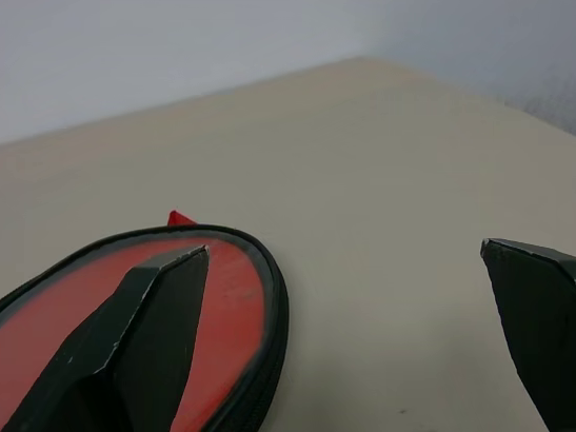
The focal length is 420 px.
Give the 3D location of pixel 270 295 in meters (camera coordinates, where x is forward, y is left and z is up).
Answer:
(0.208, 0.009, -0.040)

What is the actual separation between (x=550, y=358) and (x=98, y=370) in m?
0.076

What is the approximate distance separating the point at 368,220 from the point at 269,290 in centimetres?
9.1

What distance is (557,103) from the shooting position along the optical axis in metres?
0.799

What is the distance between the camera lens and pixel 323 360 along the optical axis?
0.185 metres

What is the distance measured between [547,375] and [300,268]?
17.2 centimetres

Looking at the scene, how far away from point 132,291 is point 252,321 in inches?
5.10

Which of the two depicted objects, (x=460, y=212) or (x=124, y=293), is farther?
(x=460, y=212)

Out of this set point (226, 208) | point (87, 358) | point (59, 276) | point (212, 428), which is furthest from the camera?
point (226, 208)

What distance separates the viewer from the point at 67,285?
0.241 metres

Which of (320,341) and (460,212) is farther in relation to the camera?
(460,212)

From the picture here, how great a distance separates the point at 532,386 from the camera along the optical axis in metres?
0.081

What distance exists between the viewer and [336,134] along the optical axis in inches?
16.12

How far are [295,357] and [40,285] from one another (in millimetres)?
164

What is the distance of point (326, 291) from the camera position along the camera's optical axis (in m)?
0.222

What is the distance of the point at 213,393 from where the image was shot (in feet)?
0.543

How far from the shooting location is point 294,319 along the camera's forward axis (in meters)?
0.210

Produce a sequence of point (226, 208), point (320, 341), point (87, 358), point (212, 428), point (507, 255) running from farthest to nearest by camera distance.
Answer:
1. point (226, 208)
2. point (320, 341)
3. point (212, 428)
4. point (507, 255)
5. point (87, 358)

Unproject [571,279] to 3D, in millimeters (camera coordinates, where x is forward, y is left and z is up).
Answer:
(70, -49, -11)

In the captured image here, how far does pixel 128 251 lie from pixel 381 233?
0.153m

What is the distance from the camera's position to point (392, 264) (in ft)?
0.748

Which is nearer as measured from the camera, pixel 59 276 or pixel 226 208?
pixel 59 276

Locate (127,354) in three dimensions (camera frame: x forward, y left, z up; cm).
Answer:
(6.2, 2.4, -2.1)
